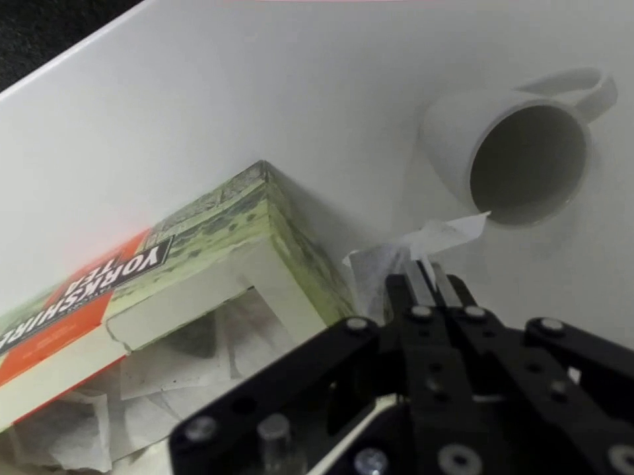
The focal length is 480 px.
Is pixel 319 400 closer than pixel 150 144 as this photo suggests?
Yes

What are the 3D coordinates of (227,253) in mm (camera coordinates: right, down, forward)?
(-40, 7, 220)

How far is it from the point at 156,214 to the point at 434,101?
0.208m

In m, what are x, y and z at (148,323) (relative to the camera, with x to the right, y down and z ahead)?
(-0.078, 0.040, 0.230)

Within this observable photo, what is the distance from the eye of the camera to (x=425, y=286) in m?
0.147

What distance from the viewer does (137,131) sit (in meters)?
0.316

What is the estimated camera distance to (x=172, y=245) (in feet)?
0.902

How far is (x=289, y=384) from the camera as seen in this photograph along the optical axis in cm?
9.8

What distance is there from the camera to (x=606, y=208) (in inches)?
15.32

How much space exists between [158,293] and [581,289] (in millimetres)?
368

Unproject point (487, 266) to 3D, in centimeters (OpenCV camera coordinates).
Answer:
(14.3, 2.5, 39.9)

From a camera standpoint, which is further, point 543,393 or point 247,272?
point 247,272

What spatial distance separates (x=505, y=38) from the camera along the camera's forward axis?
0.320 metres

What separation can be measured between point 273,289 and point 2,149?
0.209 m

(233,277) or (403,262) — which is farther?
(233,277)

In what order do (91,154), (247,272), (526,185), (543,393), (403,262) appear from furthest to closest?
(91,154) > (526,185) > (247,272) > (403,262) > (543,393)

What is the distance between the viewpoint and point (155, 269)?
254 mm

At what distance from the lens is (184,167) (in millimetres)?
329

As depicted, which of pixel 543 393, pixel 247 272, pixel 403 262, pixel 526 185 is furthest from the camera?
pixel 526 185

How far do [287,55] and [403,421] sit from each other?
26.5 cm

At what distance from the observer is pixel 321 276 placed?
0.933 ft

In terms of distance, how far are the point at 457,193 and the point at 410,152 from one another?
9.0 cm

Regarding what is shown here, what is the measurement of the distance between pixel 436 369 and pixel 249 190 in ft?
0.687
